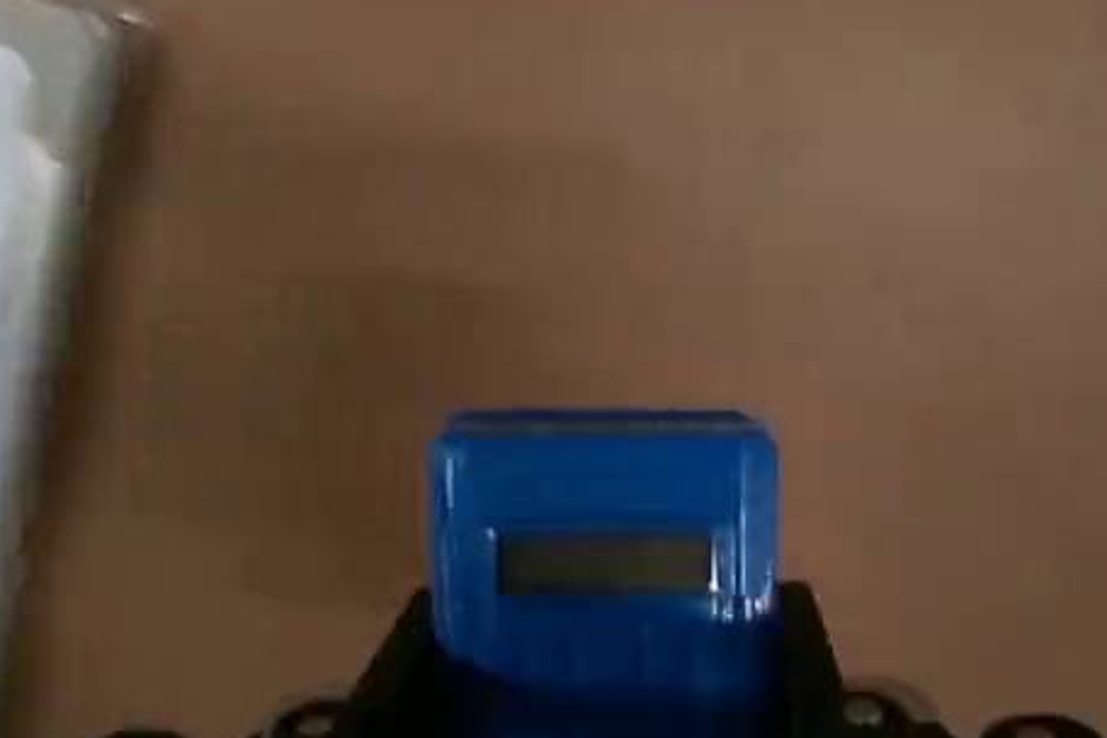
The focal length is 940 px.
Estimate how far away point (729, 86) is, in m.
0.30
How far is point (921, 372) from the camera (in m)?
0.32
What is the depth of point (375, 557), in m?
0.32
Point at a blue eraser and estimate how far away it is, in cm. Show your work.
Location: (600, 542)
Edges: (438, 638), (775, 638)
Span in pixels = 775 - 438 = 337 px
Actual span: about 4.7 cm
Distance = focal length * actual span / span in pixels = 940 * 4.7 / 337 = 13.1 cm
